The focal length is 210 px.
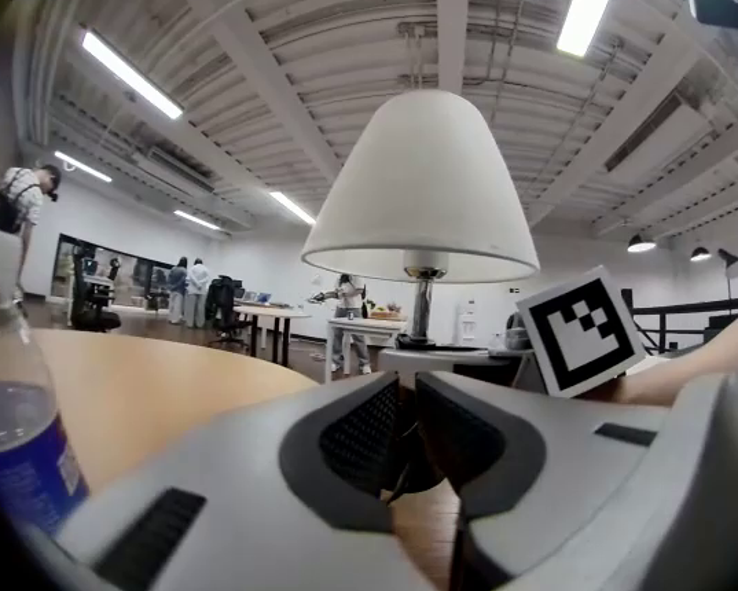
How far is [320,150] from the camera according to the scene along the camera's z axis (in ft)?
6.80

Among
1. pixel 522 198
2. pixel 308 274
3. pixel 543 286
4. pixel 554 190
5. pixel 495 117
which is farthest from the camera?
pixel 308 274

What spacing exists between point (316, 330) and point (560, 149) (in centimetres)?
483.1

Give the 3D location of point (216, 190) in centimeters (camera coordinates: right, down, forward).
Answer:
(-302.7, -191.0, 330.6)

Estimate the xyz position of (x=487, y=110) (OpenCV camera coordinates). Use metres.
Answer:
(1.089, -1.772, 1.307)

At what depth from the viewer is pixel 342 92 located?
1.42 metres

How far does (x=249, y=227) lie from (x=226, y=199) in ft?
2.82

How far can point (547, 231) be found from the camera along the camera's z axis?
9.730 ft

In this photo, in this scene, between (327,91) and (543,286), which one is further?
(543,286)

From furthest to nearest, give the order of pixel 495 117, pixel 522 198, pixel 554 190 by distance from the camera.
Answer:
pixel 522 198
pixel 554 190
pixel 495 117

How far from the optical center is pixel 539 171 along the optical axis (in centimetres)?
189.7

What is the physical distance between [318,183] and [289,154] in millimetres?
761

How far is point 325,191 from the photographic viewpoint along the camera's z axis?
133.40 inches

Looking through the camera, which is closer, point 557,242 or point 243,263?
point 557,242

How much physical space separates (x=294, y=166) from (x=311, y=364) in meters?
2.83

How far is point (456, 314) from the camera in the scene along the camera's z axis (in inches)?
133.32

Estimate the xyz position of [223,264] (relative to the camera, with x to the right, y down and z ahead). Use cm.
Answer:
(-366.2, -67.7, 471.0)

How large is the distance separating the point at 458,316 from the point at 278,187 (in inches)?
154.73

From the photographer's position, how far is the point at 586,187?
182.6 cm

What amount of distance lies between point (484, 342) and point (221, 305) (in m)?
4.14

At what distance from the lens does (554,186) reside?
198.0 centimetres

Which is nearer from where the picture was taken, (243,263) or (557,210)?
(557,210)

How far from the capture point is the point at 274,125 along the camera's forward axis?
187.9 cm
